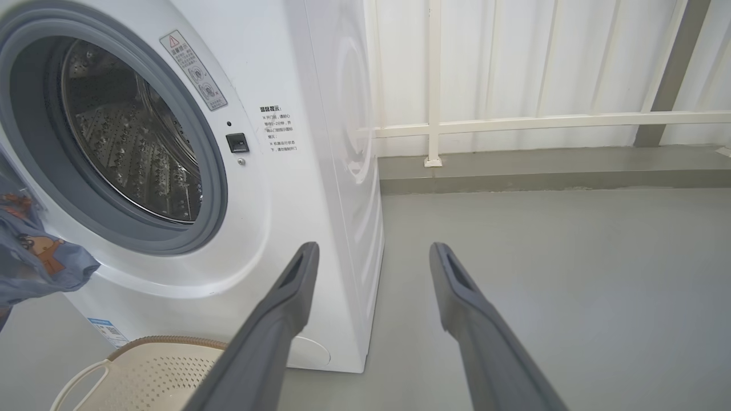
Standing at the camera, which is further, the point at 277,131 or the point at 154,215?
the point at 154,215

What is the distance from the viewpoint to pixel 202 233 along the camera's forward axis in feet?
1.29

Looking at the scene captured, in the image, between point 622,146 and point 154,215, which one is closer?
point 154,215

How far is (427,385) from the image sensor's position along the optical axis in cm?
48.5

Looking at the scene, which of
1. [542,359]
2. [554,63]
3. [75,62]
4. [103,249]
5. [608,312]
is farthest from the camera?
[554,63]

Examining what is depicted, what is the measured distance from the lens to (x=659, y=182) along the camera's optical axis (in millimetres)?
909

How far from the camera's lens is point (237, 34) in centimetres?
24.3

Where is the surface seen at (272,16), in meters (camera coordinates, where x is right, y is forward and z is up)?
(-0.080, 0.233, 0.159)

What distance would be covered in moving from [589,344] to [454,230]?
1.390 feet

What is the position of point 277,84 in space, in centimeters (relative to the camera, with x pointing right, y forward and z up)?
(-8.4, 26.0, 11.2)

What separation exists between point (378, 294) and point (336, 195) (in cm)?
40.1

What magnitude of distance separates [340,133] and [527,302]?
0.55m

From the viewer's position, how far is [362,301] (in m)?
0.50

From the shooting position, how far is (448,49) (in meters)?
0.92

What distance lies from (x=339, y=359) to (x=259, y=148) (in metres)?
0.38

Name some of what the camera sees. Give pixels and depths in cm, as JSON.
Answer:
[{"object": "white railing", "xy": [433, 85], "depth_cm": 94.0}]

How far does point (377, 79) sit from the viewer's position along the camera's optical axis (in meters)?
0.97

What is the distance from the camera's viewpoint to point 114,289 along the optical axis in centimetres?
46.6
